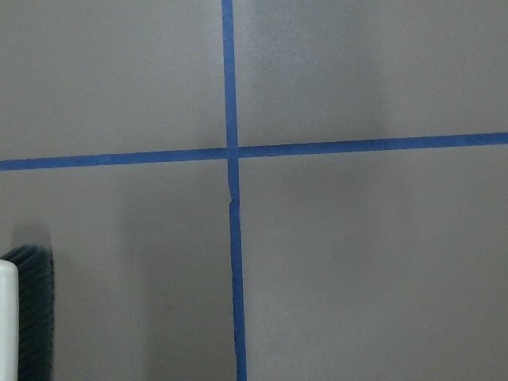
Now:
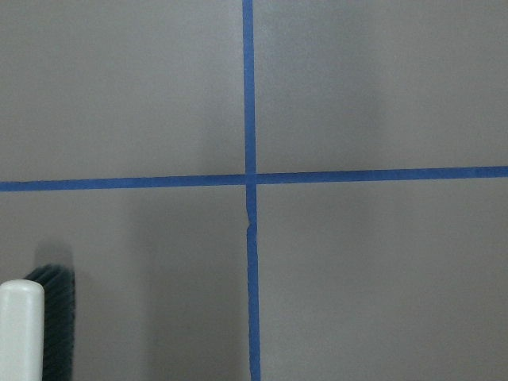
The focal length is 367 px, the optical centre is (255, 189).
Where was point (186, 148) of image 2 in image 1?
[164, 121]
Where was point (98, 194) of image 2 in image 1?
[74, 172]
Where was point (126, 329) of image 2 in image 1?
[107, 310]
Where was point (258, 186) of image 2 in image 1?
[240, 159]
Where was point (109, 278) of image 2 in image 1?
[88, 258]
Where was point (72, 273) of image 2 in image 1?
[50, 254]
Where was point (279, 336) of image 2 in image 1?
[265, 315]
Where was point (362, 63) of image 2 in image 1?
[346, 29]
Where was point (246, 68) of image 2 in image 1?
[225, 37]
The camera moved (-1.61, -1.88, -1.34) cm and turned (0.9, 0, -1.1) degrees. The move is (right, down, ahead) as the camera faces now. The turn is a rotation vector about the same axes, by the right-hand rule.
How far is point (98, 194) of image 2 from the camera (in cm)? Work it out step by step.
Same point in image 1: (74, 172)
Lens distortion: small
With the camera's turn undone = (74, 172) rotated by (-0.9, 0, 1.1) degrees = (74, 174)
Disparity in x = 74 - 98 = -24 px
Pixels from centre = 74 - 255 = -181 px
Depth = (focal length × move right - pixels from centre × move ahead) / disparity = (367 × (-1.61) - (-181) × (-1.34)) / (-24) = (-590.87 - 242.54) / (-24) = -833.41 / (-24) = 34.7 cm
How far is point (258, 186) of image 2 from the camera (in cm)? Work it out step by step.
Same point in image 1: (240, 159)
Lens distortion: small
With the camera's turn undone = (240, 159) rotated by (-0.9, 0, 1.1) degrees = (241, 165)
Disparity in y = 165 - 186 = -21 px
Pixels from centre = 165 - 189 = -24 px
Depth = (focal length × move down - pixels from centre × move ahead) / disparity = (367 × (-1.88) - (-24) × (-1.34)) / (-21) = (-689.96 - 32.16) / (-21) = -722.12 / (-21) = 34.4 cm
